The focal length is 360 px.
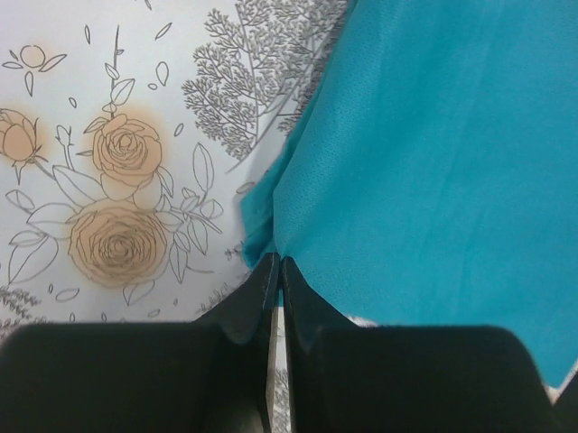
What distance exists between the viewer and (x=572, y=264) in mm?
213

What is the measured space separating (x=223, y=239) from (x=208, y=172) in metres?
0.031

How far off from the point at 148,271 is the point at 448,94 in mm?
161

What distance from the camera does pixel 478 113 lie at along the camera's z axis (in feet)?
0.566

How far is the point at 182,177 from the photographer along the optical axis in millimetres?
150

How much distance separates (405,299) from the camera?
0.636ft

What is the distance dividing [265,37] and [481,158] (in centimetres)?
12.2

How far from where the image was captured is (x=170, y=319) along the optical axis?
167 millimetres

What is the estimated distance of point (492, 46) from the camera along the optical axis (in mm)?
164

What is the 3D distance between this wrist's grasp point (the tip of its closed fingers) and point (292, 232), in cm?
1.6

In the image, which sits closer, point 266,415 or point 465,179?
point 266,415

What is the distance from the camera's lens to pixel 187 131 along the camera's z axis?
146 millimetres

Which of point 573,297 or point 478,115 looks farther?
point 573,297

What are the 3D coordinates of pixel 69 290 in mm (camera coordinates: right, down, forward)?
(-91, 30, 150)

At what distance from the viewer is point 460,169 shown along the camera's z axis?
179mm

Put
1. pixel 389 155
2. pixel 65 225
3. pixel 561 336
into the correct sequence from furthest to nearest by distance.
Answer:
pixel 561 336 > pixel 389 155 > pixel 65 225

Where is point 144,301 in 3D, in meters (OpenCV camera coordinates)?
(-0.062, 0.037, 0.161)

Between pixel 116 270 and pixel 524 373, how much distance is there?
0.507 ft

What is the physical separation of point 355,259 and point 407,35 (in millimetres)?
104

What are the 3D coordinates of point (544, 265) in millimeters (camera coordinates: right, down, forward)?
(157, 28, 210)

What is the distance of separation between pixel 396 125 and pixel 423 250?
6.8 cm

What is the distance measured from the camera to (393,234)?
0.180 m

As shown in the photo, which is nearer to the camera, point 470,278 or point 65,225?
point 65,225

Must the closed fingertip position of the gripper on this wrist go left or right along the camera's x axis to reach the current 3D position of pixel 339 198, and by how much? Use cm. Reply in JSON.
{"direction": "right", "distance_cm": 2.8}

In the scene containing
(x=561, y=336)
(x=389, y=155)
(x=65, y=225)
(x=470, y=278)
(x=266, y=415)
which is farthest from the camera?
(x=561, y=336)

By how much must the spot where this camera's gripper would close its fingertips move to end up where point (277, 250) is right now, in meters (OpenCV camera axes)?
(-0.001, -0.004, 0.010)

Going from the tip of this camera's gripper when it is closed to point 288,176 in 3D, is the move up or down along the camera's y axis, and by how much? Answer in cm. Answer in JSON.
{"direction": "up", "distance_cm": 3.7}
